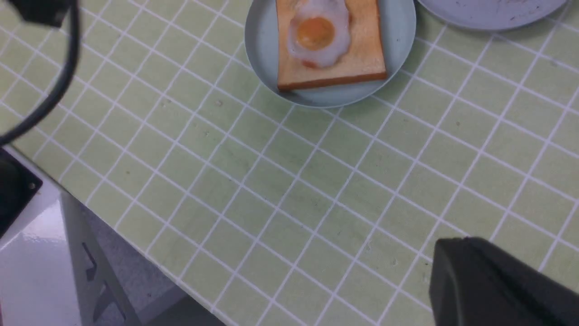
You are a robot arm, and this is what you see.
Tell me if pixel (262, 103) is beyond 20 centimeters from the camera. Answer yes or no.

Yes.

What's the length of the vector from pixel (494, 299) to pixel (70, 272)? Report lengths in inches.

19.5 inches.

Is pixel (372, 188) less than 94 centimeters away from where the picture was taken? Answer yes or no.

Yes.

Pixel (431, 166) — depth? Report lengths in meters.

0.416 meters.

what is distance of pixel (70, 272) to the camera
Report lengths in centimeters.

46.9 centimeters.

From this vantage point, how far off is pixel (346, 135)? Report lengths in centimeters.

43.9 centimeters.

